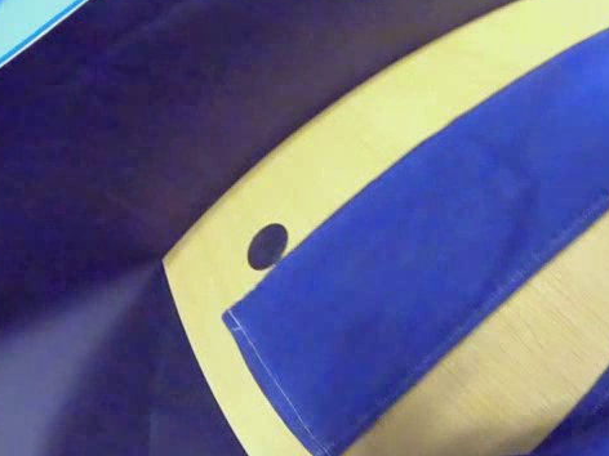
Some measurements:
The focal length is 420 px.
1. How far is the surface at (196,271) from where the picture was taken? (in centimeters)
51.9 centimeters or so.
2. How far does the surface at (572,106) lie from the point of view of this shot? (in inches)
Around 13.3 inches.
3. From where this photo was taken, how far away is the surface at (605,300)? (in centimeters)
Roughly 22.3 centimeters from the viewpoint.
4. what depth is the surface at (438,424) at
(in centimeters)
Approximately 24.7 centimeters.
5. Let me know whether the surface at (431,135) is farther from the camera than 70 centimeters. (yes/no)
No
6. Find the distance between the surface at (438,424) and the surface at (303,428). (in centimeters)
Approximately 11.5 centimeters.
